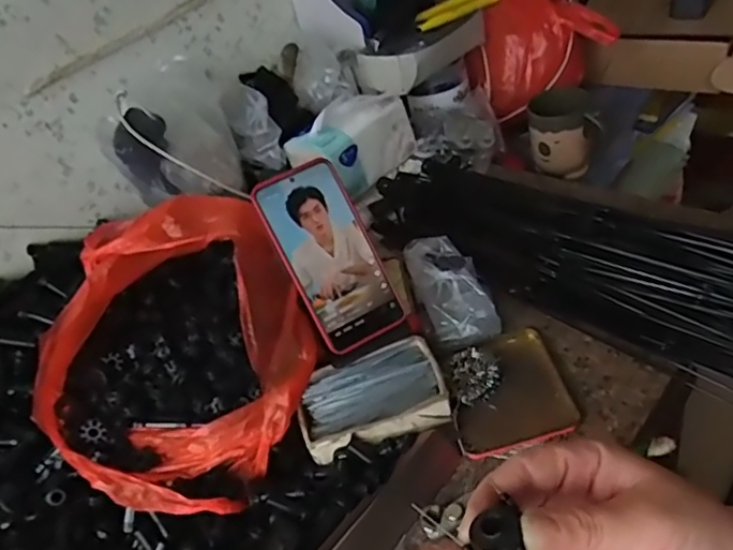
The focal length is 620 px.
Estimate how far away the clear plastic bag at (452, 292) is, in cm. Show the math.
Edge pixels: (424, 238), (478, 344)
Actual size across the line of sight ≈ 11.6 cm
Size in the image = √((478 − 424)² + (344 − 238)²) = 119 px
Depth = focal length × actual size / size in the image = 620 × 11.6 / 119 = 60.4 cm
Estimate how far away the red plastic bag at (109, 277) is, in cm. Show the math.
Edge pixels: (180, 195), (180, 515)
Actual size across the line of sight ≈ 27.6 cm
Size in the image = 515 − 195 = 320 px
Depth = focal length × actual size / size in the image = 620 × 27.6 / 320 = 53.5 cm
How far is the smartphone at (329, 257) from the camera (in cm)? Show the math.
Edge pixels: (288, 171), (374, 342)
Actual size across the line of sight ≈ 16.8 cm
Size in the image = √((374 − 288)² + (342 − 171)²) = 191 px
Depth = focal length × actual size / size in the image = 620 × 16.8 / 191 = 54.5 cm
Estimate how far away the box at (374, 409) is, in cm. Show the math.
Edge pixels: (299, 425), (442, 375)
Actual size across the line of sight ≈ 13.3 cm
Size in the image = √((442 − 299)² + (425 − 375)²) = 151 px
Depth = focal length × actual size / size in the image = 620 × 13.3 / 151 = 54.6 cm
